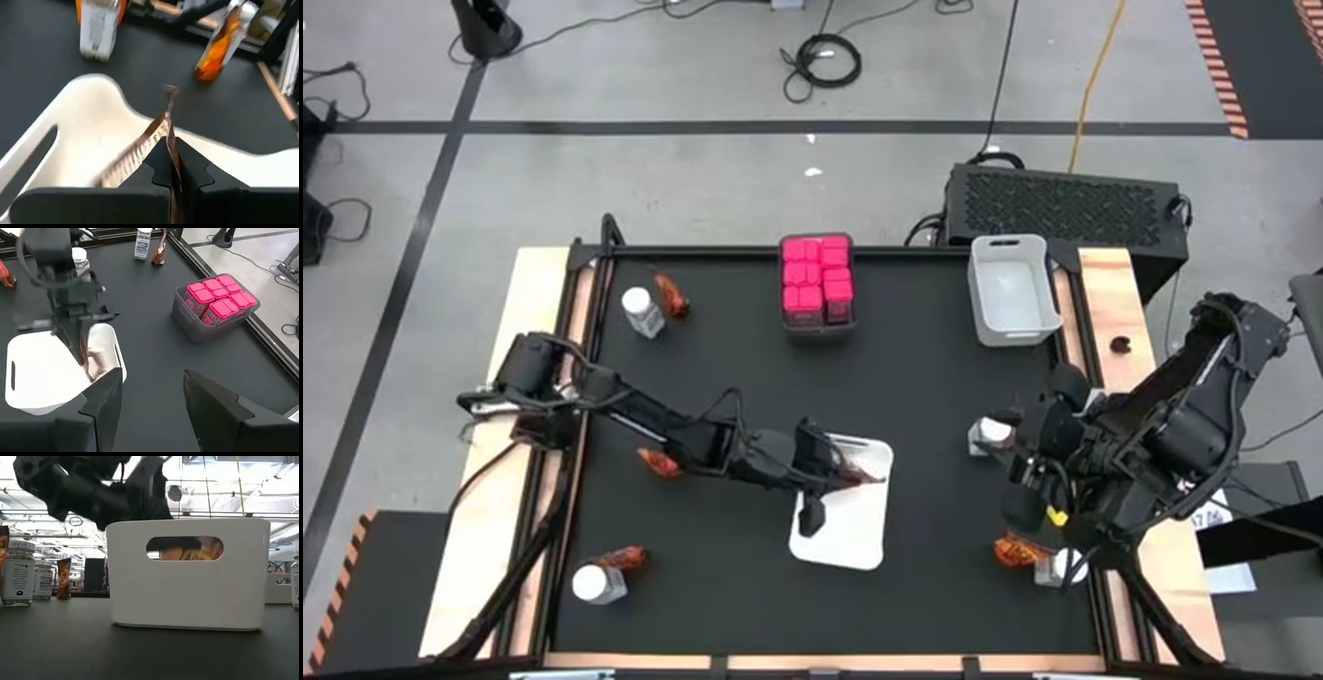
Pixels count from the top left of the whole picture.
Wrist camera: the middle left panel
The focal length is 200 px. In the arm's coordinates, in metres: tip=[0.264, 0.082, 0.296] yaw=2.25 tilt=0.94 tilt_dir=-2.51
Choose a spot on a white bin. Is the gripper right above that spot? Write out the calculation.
White bin: pixel (37, 374)
Where the gripper would land: (130, 444)
Gap right in the image: about -0.191 m
Gap up in the image: about 0.121 m
Image right, in the arm's axes = (cos(yaw), sin(yaw)) = (cos(2.25), sin(2.25)) = (-0.628, 0.778)
Image up, in the arm's axes = (-sin(yaw), cos(yaw)) = (-0.778, -0.628)
Move = gap right * image right + gap up * image up = -0.191 * (-0.628, 0.778) + 0.121 * (-0.778, -0.628) = (0.026, -0.225) m
Target = tip + move = (0.264, 0.082) + (0.026, -0.225) = (0.290, -0.143) m
Distance to move = sqrt(0.026^2 + (-0.225)^2) = 0.226 m
Lined up (within 0.02 m)? 0.226 >= 0.02, so no
